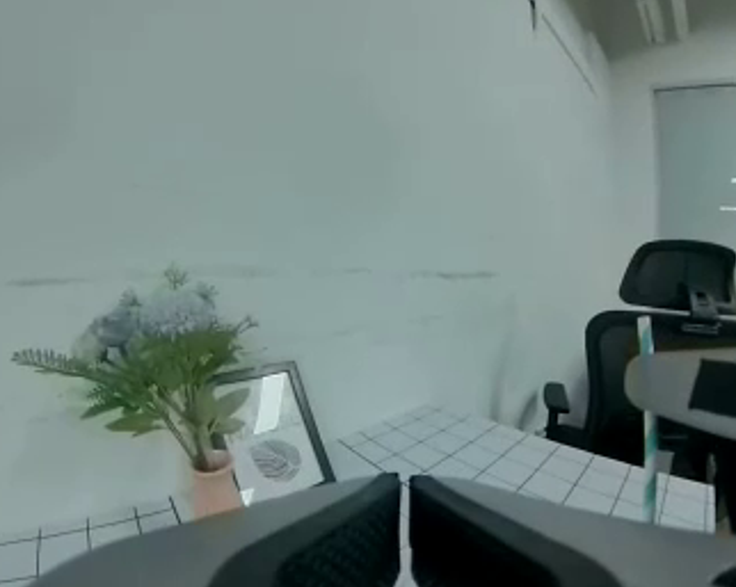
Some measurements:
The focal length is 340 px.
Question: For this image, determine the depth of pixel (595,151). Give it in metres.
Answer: 1.61 m

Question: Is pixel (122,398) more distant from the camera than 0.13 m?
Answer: yes

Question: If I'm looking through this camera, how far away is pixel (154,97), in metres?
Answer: 0.39 m

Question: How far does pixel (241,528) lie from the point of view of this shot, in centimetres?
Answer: 7 cm

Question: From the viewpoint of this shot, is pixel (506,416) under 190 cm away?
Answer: yes

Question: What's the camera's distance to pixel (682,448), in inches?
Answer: 27 in

